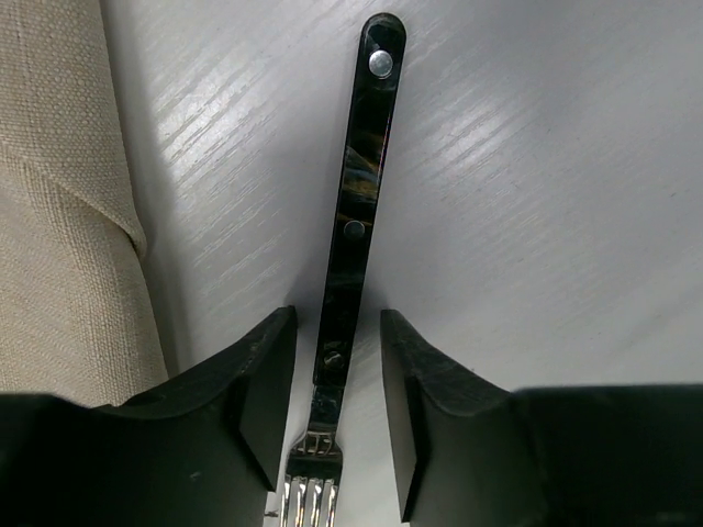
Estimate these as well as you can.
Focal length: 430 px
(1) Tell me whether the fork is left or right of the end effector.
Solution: left
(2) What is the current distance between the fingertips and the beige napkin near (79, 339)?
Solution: approximately 78 millimeters
